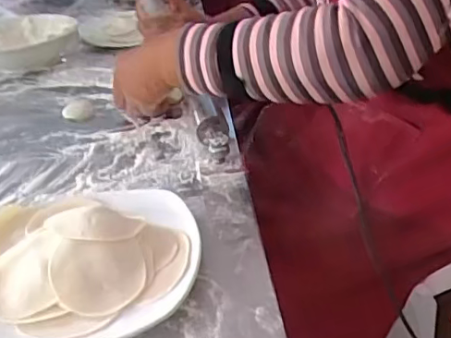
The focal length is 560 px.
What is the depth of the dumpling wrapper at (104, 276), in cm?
41.7
